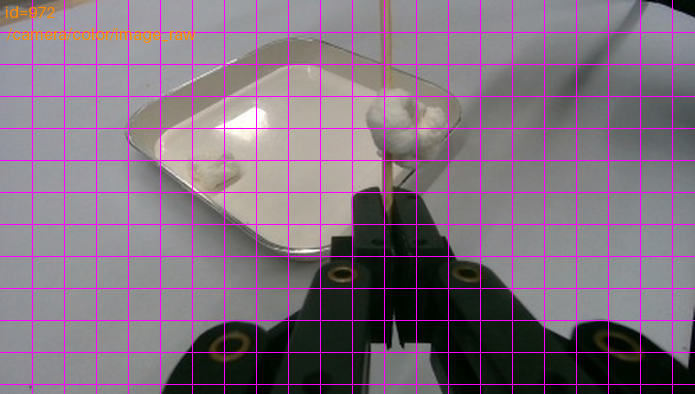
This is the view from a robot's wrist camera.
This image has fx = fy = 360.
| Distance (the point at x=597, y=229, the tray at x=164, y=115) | 0.24 m |
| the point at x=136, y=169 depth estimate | 0.20 m |
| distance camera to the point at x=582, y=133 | 0.23 m |
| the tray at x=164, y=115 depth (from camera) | 0.21 m |
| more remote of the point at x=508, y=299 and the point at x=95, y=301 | the point at x=95, y=301 |
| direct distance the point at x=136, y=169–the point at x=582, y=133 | 0.27 m |
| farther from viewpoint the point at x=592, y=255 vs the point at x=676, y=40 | the point at x=676, y=40 |
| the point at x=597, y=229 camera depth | 0.18 m |
